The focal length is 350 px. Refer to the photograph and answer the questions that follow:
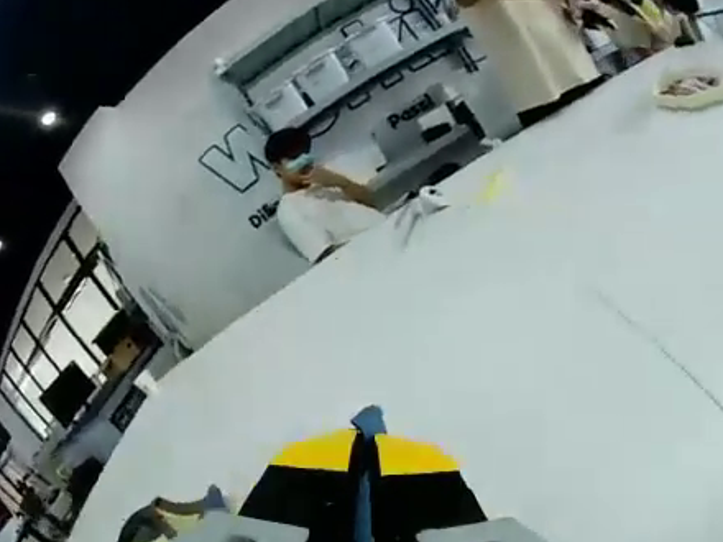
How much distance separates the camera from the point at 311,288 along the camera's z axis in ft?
2.831

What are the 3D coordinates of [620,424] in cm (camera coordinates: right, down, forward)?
(17.2, 10.1, 16.6)

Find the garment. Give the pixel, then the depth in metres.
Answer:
(163, 529), 0.320 metres

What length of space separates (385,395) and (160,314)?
8.798 feet

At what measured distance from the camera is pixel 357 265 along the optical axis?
0.781 metres

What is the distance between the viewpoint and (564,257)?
34.8 cm

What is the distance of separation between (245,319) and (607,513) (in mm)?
1042

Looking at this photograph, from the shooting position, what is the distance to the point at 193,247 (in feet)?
8.577

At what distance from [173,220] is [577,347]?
9.495ft

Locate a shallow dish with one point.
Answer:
(697, 84)

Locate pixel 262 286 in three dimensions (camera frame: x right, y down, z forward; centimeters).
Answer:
(-82.0, 12.9, 279.8)

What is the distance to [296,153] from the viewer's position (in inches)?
56.47

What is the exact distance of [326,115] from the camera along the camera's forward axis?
2.353 m

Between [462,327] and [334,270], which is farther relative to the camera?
[334,270]

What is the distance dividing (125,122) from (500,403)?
10.373 feet

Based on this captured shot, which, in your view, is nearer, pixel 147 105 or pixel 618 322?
pixel 618 322

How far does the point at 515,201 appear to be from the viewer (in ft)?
1.778

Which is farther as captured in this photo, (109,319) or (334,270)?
(109,319)

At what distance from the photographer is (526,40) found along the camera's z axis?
0.735m
